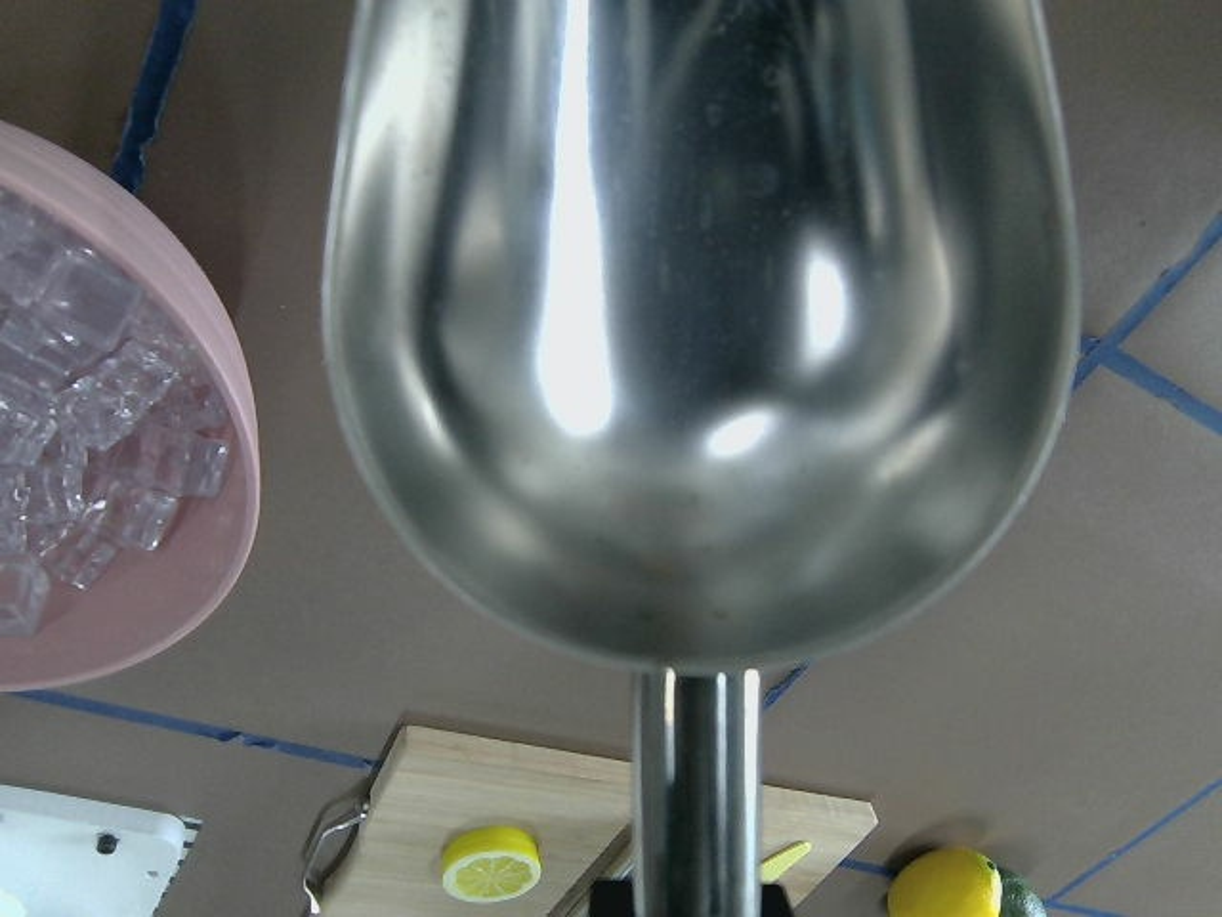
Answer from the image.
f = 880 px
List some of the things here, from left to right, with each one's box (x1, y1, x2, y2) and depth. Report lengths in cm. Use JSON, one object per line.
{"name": "pink bowl", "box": [0, 124, 260, 692], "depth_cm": 30.9}
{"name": "clear ice cube", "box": [0, 556, 50, 636], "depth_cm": 32.0}
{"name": "clear ice cube", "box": [0, 374, 57, 466], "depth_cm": 28.9}
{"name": "clear ice cube", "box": [0, 210, 73, 306], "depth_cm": 24.8}
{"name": "clear ice cube", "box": [0, 311, 107, 378], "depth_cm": 26.5}
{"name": "clear ice cube", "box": [0, 516, 29, 558], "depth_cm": 31.4}
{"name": "clear ice cube", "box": [23, 464, 86, 523], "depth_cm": 30.6}
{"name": "clear ice cube", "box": [25, 522, 73, 556], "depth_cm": 31.5}
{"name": "clear ice cube", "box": [34, 250, 141, 352], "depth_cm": 25.8}
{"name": "clear ice cube", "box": [42, 506, 118, 590], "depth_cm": 31.6}
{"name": "clear ice cube", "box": [55, 376, 141, 449], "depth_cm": 29.0}
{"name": "clear ice cube", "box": [97, 480, 178, 550], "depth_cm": 31.5}
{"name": "clear ice cube", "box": [116, 426, 229, 497], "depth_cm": 30.4}
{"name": "clear ice cube", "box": [149, 374, 229, 432], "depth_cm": 29.0}
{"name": "wooden cutting board", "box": [323, 726, 876, 917], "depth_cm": 50.2}
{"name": "lemon half", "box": [441, 825, 542, 904], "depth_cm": 52.8}

